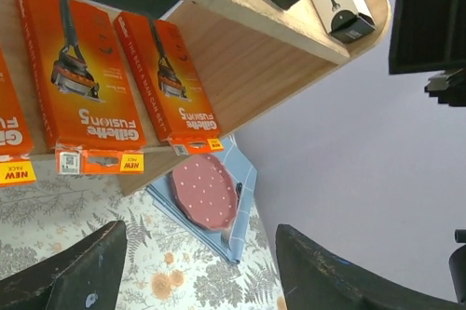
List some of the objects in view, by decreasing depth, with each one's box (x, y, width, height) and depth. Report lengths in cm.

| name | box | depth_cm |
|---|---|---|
| blue cloth napkin | [146, 139, 111, 124] | 94.8 |
| pink plate | [171, 155, 67, 76] | 79.9 |
| orange razor box | [114, 12, 109, 143] | 46.0 |

